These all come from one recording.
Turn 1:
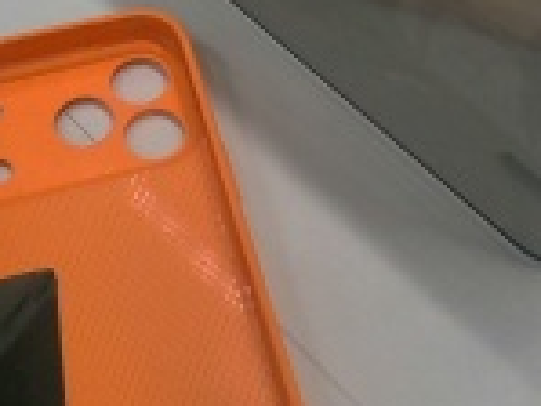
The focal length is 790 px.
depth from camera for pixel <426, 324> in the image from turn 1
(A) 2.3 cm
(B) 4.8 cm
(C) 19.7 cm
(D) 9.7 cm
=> (C) 19.7 cm
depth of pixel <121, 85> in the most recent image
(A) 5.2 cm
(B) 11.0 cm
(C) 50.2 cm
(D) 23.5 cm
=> (D) 23.5 cm
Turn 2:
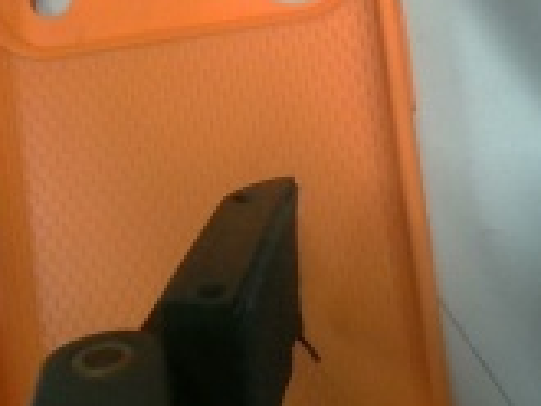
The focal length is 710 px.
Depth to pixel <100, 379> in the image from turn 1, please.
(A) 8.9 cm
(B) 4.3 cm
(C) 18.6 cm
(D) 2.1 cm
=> (C) 18.6 cm
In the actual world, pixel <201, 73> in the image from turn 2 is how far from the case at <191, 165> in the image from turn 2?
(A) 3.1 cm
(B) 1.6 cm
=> (B) 1.6 cm
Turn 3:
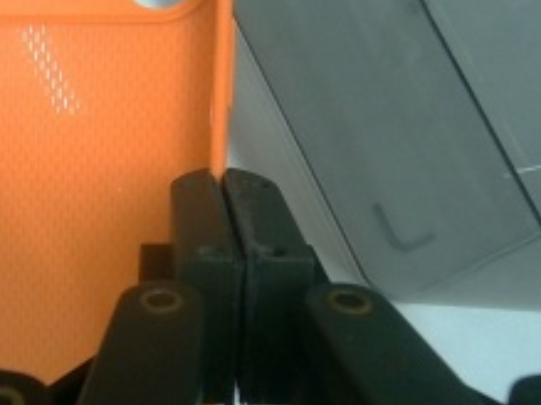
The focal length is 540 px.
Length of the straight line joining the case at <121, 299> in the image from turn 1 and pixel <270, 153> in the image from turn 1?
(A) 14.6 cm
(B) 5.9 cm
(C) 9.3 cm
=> (B) 5.9 cm
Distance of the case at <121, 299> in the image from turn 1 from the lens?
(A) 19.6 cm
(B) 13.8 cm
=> (A) 19.6 cm
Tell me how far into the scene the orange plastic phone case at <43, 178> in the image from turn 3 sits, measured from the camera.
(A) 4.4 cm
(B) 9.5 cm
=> (B) 9.5 cm
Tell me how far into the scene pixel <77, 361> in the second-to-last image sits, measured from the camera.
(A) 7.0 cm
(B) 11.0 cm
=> (A) 7.0 cm
